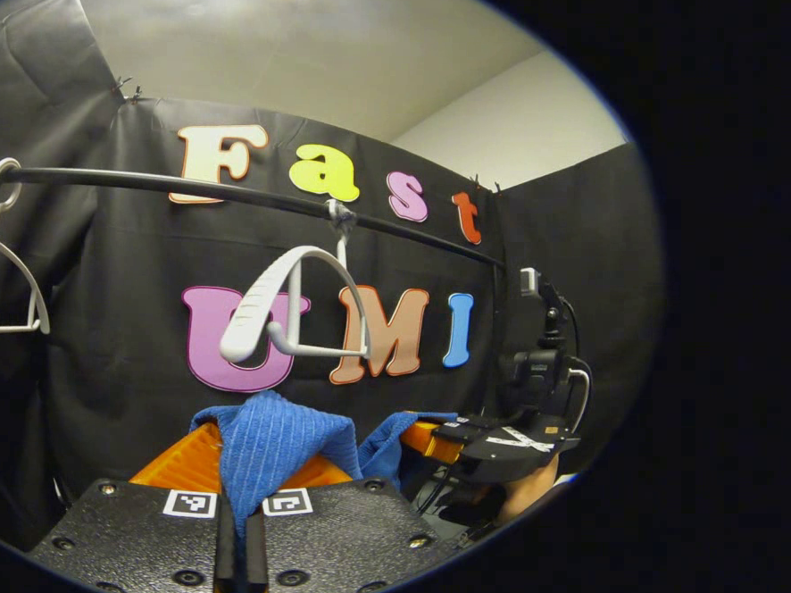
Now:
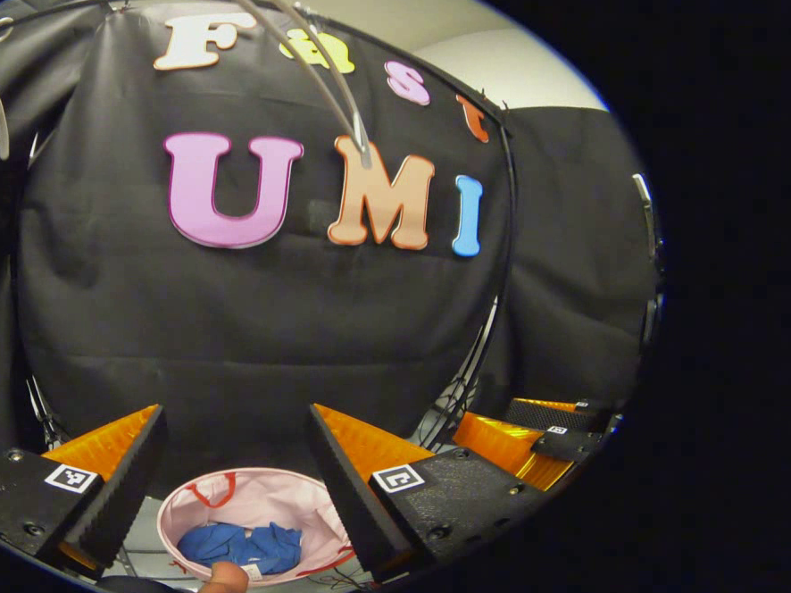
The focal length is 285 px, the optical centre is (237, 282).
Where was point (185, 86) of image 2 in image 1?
[200, 226]
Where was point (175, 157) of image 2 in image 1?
[192, 310]
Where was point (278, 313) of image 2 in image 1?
hidden
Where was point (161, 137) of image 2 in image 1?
[179, 288]
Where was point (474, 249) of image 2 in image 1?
[463, 358]
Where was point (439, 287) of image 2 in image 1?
[431, 396]
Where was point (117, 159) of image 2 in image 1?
[139, 307]
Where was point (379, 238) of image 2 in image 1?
[376, 372]
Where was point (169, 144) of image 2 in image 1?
[186, 296]
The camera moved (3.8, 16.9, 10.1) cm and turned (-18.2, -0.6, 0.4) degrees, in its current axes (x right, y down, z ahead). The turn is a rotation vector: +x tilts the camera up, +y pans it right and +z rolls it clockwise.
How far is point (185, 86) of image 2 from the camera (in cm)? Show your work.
Match in image 1: (200, 226)
Lens distortion: too large to triangulate
Estimated depth ≈ 50.6 cm
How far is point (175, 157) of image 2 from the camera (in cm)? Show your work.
Match in image 1: (192, 310)
Lens distortion: too large to triangulate
Estimated depth ≈ 54.7 cm
